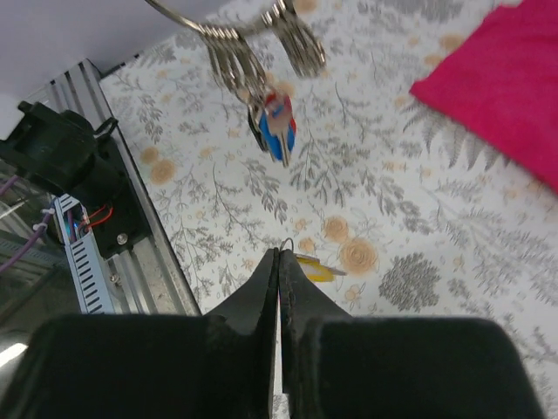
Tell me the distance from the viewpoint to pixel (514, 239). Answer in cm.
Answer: About 34 centimetres.
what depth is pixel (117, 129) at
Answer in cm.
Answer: About 53 centimetres from the camera.
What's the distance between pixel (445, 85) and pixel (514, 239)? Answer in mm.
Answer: About 202 millimetres apart.
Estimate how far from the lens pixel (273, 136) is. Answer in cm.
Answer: It's roughly 23 centimetres from the lens.
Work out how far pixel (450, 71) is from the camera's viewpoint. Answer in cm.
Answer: Its depth is about 42 centimetres.
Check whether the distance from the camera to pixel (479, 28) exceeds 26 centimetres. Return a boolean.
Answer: true
